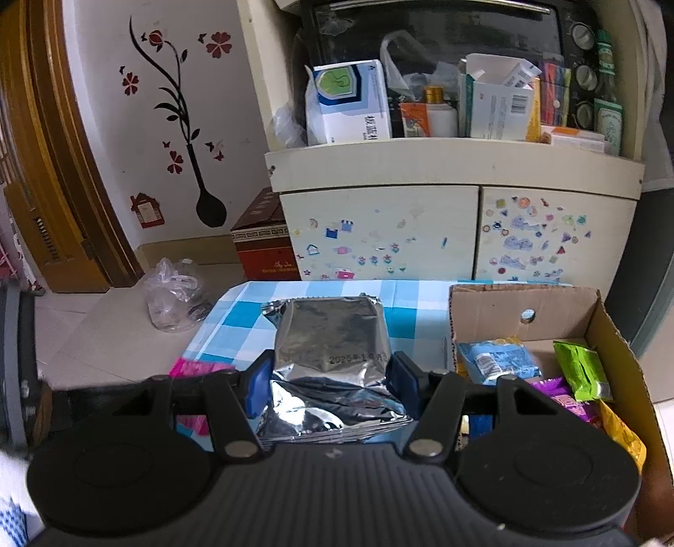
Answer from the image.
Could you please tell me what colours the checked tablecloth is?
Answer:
Blue and white
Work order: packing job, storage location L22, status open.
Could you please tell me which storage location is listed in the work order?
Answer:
L22
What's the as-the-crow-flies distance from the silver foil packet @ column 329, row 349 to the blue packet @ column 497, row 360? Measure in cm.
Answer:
20 centimeters
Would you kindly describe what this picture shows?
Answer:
A black gripper holds a silver foil packet over a cloth-covered table, with an open box of colourful packets to the right and a sticker-decorated cabinet behind.
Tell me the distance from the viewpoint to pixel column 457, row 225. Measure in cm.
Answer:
38 centimeters
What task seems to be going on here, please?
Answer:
A gripper seems to be handling a shiny silver packet, perhaps to put it in the cardboard box with the other packets.
